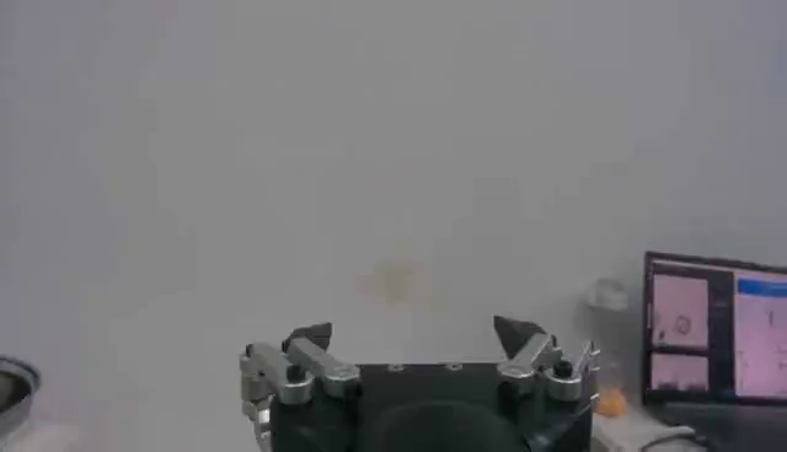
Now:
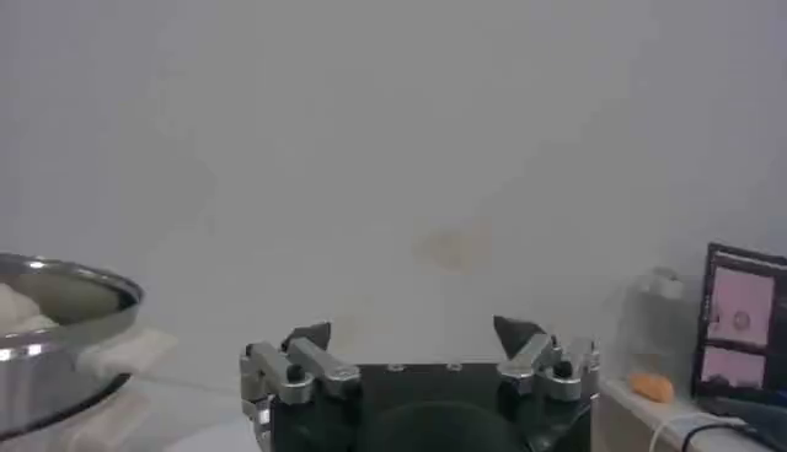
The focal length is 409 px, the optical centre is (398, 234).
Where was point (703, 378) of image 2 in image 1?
[653, 387]
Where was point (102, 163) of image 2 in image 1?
[6, 225]
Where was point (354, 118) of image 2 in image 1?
[282, 157]
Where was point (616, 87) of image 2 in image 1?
[542, 107]
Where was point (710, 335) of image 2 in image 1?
[654, 343]
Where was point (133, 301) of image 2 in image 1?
[27, 390]
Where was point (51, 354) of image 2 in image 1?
out of view
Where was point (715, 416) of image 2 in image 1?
[666, 427]
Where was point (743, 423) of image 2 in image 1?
[692, 430]
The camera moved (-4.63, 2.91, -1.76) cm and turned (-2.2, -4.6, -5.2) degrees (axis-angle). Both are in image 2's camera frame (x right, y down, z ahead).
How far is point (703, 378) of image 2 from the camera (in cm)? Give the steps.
Same point in image 1: (653, 387)
Lens distortion: small
Without the rotation = (653, 387) rotated by (2.2, 4.6, 5.2) degrees = (681, 402)
Parallax in y = 402 - 378 = 24 px
Pixels from centre = 402 - 234 = 168 px
Depth = (focal length · move down - pixels from centre · move ahead) / parallax = (409 · 2.91 - 168 · (-1.76)) / 24 = (1190.19 - (-295.68)) / 24 = 1485.87 / 24 = 61.9 cm
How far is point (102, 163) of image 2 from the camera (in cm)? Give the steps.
Same point in image 1: (6, 225)
Lens distortion: small
Without the rotation = (6, 225) rotated by (2.2, 4.6, 5.2) degrees = (66, 179)
Parallax in x = 66 - 102 = -36 px
Pixels from centre = 66 - 398 = -332 px
Depth = (focal length · move right - pixels from centre · move ahead) / parallax = (409 · (-4.63) - (-332) · (-1.76)) / (-36) = (-1893.67 - 584.32) / (-36) = -2477.99 / (-36) = 68.8 cm
